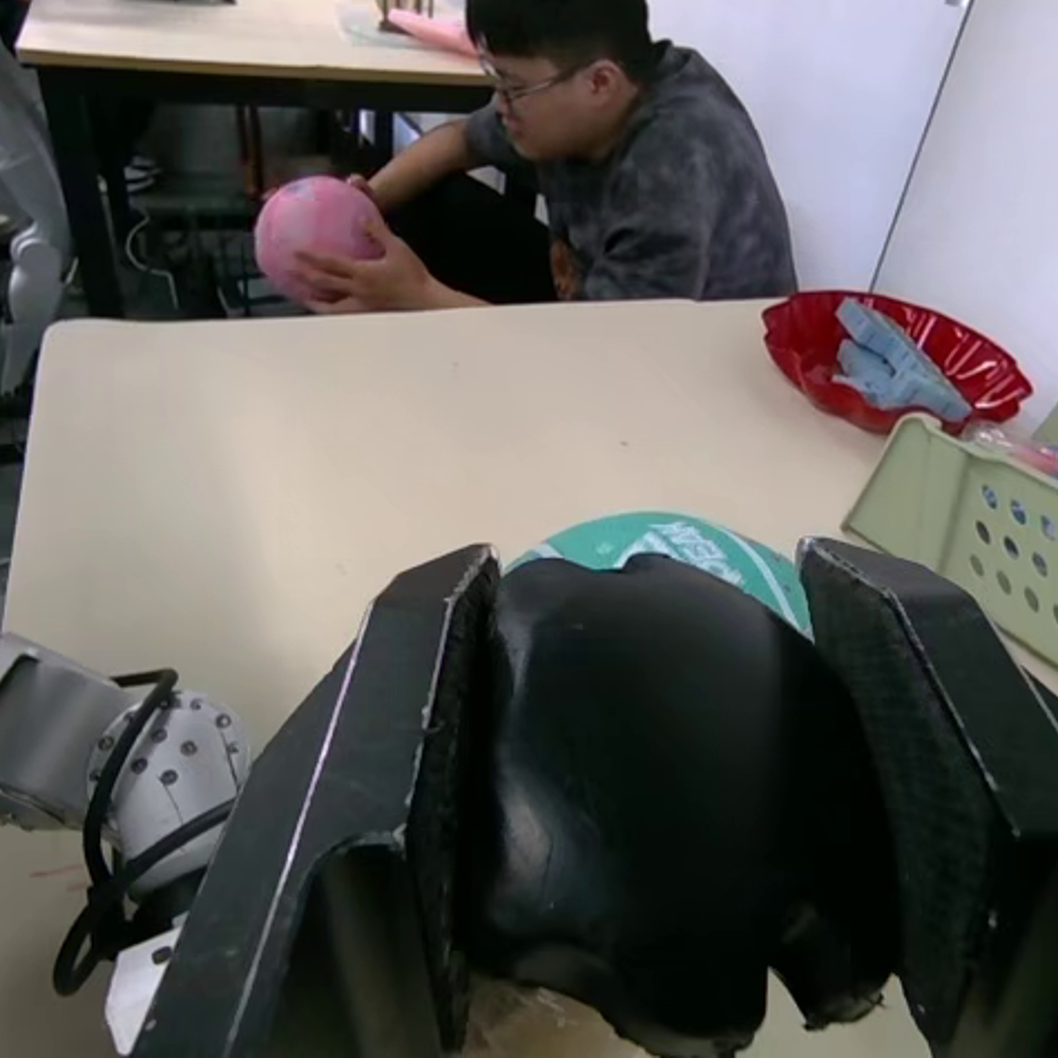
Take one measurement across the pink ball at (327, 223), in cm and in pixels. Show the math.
Actual size ≈ 16.8 cm
Edge pixels: (260, 263), (370, 199)
Size in the image = √((370 − 260)² + (263 − 199)²) = 127 px
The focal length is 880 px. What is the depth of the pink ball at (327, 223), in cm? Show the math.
Distance from the camera = focal length × actual size ÷ size in the image = 880 × 16.8 ÷ 127 = 116.4 cm
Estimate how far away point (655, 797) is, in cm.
6.8
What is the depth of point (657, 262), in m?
0.996
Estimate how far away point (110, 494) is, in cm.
55.5
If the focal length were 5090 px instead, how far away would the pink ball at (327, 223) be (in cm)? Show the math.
Distance from the camera = focal length × actual size ÷ size in the image = 5090 × 16.8 ÷ 127 = 673.3 cm
